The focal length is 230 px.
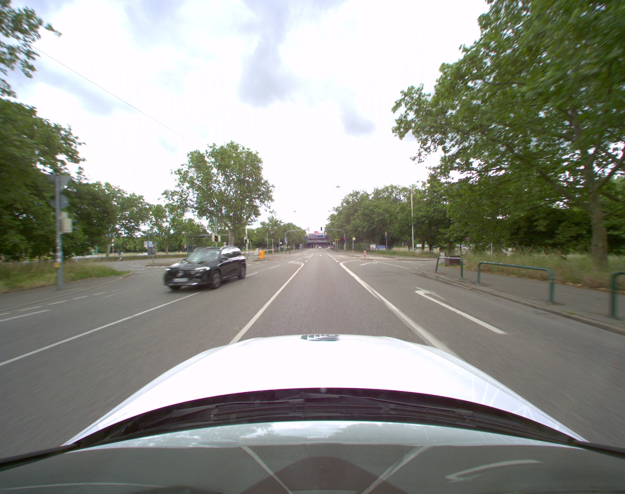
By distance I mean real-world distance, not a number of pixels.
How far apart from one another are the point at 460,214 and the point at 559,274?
791 centimetres

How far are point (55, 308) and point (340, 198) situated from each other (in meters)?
66.0

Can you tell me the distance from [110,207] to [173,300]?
17.4 m

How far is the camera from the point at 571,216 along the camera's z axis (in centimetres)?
1743

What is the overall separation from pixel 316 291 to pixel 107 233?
20.7 meters

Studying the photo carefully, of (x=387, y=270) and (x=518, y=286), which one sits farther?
(x=387, y=270)

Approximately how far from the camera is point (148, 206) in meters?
47.6

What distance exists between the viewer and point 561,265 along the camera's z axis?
906 cm

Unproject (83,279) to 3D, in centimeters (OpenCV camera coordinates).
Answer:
(-1298, 188, 1301)

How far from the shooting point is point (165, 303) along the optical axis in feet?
22.6

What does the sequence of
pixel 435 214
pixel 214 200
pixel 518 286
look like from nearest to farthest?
pixel 518 286 → pixel 214 200 → pixel 435 214

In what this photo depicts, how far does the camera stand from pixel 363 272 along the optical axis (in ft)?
44.8

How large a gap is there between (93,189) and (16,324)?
17.5m

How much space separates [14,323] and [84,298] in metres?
3.03

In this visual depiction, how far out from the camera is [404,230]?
156ft

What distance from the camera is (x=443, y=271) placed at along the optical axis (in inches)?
529

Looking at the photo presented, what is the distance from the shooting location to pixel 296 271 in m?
14.2

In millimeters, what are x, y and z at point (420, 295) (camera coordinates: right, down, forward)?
(3155, 1510, 7129)

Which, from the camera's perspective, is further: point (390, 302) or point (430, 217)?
point (430, 217)

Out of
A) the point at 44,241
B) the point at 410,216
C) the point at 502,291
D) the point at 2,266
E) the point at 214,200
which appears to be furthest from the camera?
the point at 410,216

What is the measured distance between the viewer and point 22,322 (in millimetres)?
5431

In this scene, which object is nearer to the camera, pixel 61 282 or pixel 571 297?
pixel 571 297

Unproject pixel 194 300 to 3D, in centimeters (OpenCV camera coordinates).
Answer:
(-375, 167, 718)
